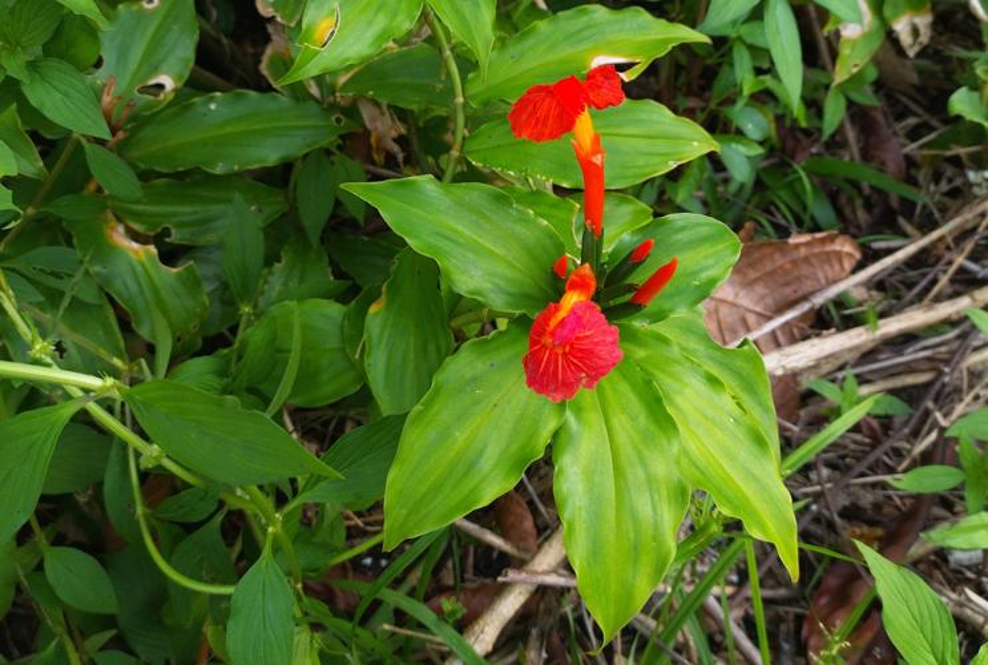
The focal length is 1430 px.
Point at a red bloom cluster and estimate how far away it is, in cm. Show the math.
Pixel: (571, 342)
Opposite edges: (553, 400), (592, 270)
Apparent span = √((592 − 553)² + (400 − 270)²) = 136 px
Physical span ≈ 5.6 cm
Distance from the camera = focal length × physical span ÷ apparent span = 1430 × 5.6 ÷ 136 = 58.9 cm
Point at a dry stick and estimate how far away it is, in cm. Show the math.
Pixel: (513, 597)
Opposite edges: (454, 661), (561, 530)
Apparent span = √((561 − 454)² + (661 − 530)²) = 169 px
Physical span ≈ 9.3 cm
Distance from the camera = focal length × physical span ÷ apparent span = 1430 × 9.3 ÷ 169 = 78.7 cm
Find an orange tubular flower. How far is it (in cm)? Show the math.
Pixel: (575, 119)
Opposite edges: (561, 80), (599, 237)
Apparent span = √((599 − 561)² + (237 − 80)²) = 162 px
Physical span ≈ 7.1 cm
Distance from the camera = focal length × physical span ÷ apparent span = 1430 × 7.1 ÷ 162 = 62.7 cm
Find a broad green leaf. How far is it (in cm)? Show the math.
Pixel: (618, 494)
Opposite edges: (618, 366), (618, 629)
Apparent span = 629 − 366 = 263 px
Physical span ≈ 11.5 cm
Distance from the camera = focal length × physical span ÷ apparent span = 1430 × 11.5 ÷ 263 = 62.5 cm
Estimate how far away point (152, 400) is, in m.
0.602
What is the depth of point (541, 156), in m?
0.716
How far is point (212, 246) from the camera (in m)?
0.812
